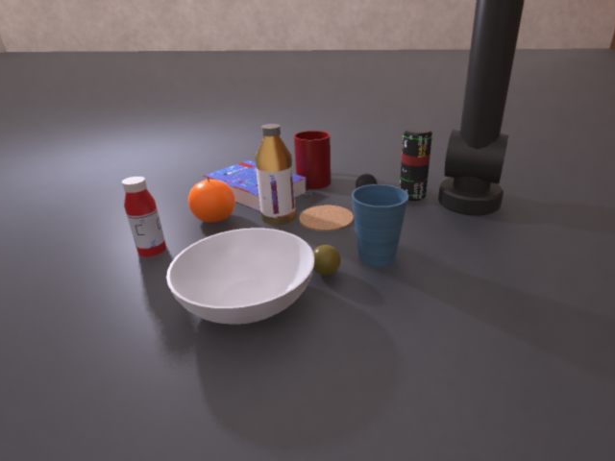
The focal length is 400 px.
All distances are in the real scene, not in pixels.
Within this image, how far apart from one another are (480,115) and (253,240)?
418 mm

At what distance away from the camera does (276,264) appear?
57.1cm

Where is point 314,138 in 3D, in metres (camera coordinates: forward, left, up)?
(0.865, -0.016, 0.197)

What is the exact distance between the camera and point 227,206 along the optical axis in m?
0.70

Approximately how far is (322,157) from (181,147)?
50.6 cm

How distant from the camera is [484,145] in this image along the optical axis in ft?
2.18

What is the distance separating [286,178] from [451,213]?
30.5cm

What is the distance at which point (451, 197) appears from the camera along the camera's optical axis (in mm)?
715

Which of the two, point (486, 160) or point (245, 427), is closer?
point (245, 427)

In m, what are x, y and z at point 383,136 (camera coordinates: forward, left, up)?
(1.173, -0.226, 0.277)

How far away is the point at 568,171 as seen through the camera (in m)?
0.88

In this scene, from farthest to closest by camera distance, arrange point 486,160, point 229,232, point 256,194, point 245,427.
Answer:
point 256,194 > point 486,160 > point 229,232 > point 245,427

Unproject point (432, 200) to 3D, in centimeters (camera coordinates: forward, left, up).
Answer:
(77.3, -24.6, 6.0)

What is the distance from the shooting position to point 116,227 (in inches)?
28.79

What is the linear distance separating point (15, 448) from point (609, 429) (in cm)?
51.9

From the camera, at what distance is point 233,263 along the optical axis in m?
0.58

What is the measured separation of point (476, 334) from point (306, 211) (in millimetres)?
386

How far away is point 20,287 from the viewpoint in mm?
583

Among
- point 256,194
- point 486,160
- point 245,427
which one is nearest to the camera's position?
point 245,427

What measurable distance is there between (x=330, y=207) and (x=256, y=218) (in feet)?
0.45

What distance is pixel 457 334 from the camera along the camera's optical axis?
1.481 ft

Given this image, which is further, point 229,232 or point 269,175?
point 269,175
